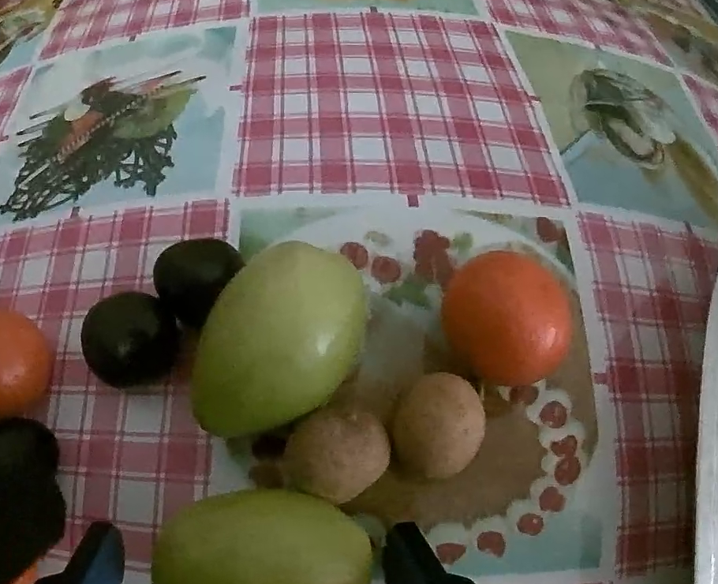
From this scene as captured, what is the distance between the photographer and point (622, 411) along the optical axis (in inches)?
5.37

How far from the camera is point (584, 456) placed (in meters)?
0.129

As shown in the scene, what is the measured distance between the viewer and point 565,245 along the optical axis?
0.527ft

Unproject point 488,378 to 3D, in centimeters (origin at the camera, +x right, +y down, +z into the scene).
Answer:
(3.4, 2.1, 12.3)

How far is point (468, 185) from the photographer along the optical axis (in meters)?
0.169

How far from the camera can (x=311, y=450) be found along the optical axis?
10.7 cm

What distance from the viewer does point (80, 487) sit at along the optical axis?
0.381 feet

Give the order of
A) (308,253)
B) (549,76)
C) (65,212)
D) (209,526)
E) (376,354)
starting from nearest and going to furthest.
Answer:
(209,526), (308,253), (376,354), (65,212), (549,76)

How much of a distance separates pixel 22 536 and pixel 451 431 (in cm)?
9.5

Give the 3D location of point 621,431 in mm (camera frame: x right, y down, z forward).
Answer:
(85, 37, 134)

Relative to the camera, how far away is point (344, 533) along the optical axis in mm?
90

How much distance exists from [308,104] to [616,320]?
0.449 feet

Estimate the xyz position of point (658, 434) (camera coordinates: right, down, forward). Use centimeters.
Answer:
(10.2, 3.8, 13.4)

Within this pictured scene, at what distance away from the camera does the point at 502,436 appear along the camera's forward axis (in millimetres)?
131

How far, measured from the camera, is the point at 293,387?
10.7 cm

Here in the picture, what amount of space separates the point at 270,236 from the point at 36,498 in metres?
0.106

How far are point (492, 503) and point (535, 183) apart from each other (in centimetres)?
11.4

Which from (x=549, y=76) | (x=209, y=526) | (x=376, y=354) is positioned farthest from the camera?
(x=549, y=76)

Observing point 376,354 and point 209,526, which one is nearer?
point 209,526

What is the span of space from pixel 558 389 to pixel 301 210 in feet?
0.325

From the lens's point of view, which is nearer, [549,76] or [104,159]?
[104,159]

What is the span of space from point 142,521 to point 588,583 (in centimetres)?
13.3

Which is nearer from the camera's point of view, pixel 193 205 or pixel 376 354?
pixel 376 354
